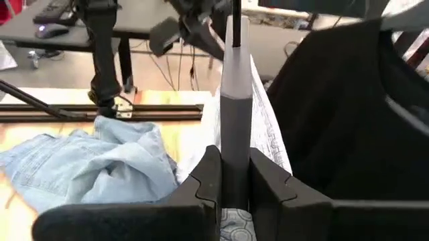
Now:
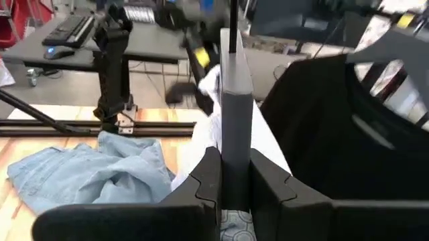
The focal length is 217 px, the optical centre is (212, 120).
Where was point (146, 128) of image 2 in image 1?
[146, 111]
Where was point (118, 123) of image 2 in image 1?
[115, 107]
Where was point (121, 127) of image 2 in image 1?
[119, 111]
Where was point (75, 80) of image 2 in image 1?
[77, 62]
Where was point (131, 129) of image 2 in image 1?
[129, 113]
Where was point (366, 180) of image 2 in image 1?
[401, 176]
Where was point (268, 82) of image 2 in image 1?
[278, 59]
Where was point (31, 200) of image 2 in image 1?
[23, 190]
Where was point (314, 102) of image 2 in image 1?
[335, 81]
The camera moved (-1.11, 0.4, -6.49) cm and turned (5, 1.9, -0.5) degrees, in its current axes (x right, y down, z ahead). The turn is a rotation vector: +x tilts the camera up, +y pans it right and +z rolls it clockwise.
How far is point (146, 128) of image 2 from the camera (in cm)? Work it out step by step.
In image 1: (146, 111)
Lens distortion: small
Without the rotation = (146, 111) rotated by (-5, -1.9, 0.5) degrees = (138, 129)
Shift in x = 138 - 146 = -8 px, too small to triangulate
Estimated depth ~ 86.6 cm
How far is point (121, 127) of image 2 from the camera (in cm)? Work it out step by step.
In image 1: (119, 111)
Lens distortion: small
Without the rotation = (119, 111) rotated by (-5, -1.9, 0.5) degrees = (110, 129)
Shift in x = 110 - 121 = -11 px
Pixels from centre = 110 - 212 = -102 px
Depth = (focal length * move right - pixels from centre * move ahead) / shift = (217 * (-1.11) - (-102) * (-6.49)) / (-11) = (-240.87 - 661.98) / (-11) = -902.85 / (-11) = 82.1 cm
